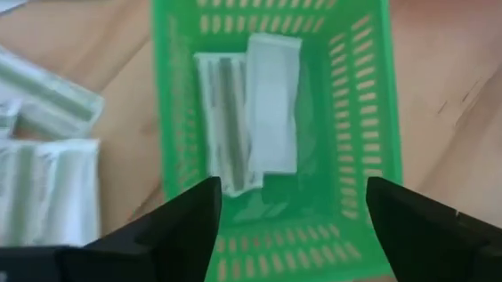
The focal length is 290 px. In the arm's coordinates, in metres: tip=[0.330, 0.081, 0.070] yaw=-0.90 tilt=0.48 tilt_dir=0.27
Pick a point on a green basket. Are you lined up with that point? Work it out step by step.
Green basket: at (362, 112)
Spot straight below the gripper: (264, 182)
Gap right in the image ≈ 0.050 m
Gap up in the image ≈ 0.039 m
Image right, in the arm's axes = (cos(yaw), sin(yaw)) = (cos(-0.90), sin(-0.90)) = (0.622, -0.783)
Image up, in the arm's axes = (-sin(yaw), cos(yaw)) = (0.783, 0.622)
Move = gap right · image right + gap up · image up = 0.050 · (0.622, -0.783) + 0.039 · (0.783, 0.622) = (0.062, -0.015) m
Goal = tip + move = (0.330, 0.081) + (0.062, -0.015) = (0.392, 0.066) m
Distance to move = √(0.062² + (-0.015)²) = 0.064 m
Lined up (within 0.02 m)? 0.064 ≥ 0.02, so no
